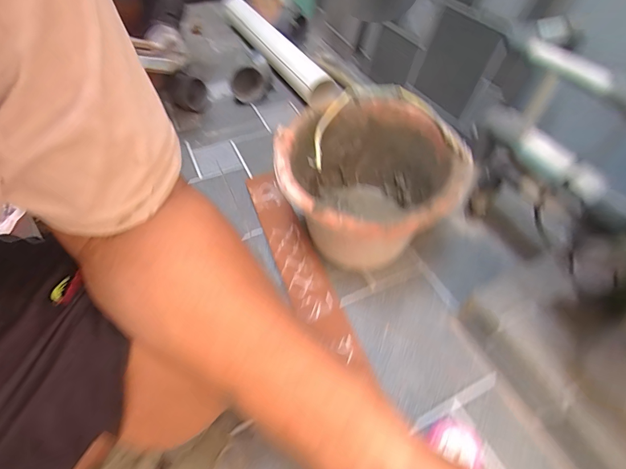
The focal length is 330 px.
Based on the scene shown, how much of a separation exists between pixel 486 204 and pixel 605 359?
1.081ft

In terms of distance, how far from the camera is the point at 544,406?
0.415 meters

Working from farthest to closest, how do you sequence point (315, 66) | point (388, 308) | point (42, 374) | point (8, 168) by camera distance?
point (315, 66) → point (388, 308) → point (42, 374) → point (8, 168)

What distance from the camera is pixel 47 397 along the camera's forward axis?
23.8 cm

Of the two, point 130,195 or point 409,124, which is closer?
point 130,195

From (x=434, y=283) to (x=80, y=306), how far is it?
0.510 metres

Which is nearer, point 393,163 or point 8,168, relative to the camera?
point 8,168

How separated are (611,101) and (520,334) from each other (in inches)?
12.23

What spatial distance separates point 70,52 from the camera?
0.528 ft

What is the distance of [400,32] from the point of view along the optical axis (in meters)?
0.867

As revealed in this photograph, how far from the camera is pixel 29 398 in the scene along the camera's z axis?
236 mm

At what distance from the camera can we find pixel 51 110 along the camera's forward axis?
16.5 centimetres

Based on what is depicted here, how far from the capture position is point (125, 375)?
9.89 inches

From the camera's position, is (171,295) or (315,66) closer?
(171,295)

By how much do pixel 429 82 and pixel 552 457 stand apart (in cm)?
87.2

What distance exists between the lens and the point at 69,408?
239 mm

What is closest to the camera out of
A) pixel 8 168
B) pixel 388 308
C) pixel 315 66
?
pixel 8 168

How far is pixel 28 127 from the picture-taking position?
6.45 inches

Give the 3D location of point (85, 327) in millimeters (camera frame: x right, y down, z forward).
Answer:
(-176, 72, 254)

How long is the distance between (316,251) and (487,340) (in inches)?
11.87

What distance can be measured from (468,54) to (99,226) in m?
0.858

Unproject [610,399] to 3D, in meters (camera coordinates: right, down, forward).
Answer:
(0.313, 0.174, 0.346)

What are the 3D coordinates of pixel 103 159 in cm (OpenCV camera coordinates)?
(-12.3, -4.4, 19.4)
